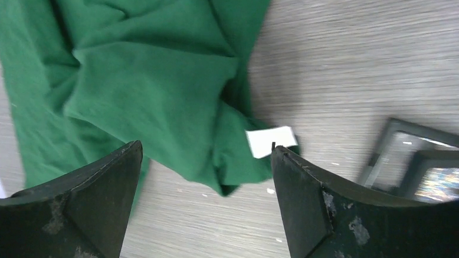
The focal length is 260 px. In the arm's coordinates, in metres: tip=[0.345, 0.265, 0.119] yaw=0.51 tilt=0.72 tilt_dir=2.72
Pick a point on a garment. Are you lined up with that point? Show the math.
Garment: at (124, 50)
Spot straight below the gripper: (248, 117)
Offset right in the image ≈ -0.103 m
Offset up in the image ≈ 0.052 m
Image right, in the arm's axes = (cos(yaw), sin(yaw)) = (cos(0.51), sin(0.51)) = (0.873, 0.488)
Image up, in the arm's axes = (-sin(yaw), cos(yaw)) = (-0.488, 0.873)
Move = offset right × image right + offset up × image up = -0.103 × (0.873, 0.488) + 0.052 × (-0.488, 0.873) = (-0.115, -0.005) m
New position = tip + move = (0.345, 0.265) + (-0.115, -0.005) = (0.230, 0.260) m
Distance to move = √((-0.115)² + (-0.005)²) = 0.115 m
Lined up (within 0.02 m)? 0.115 ≥ 0.02, so no
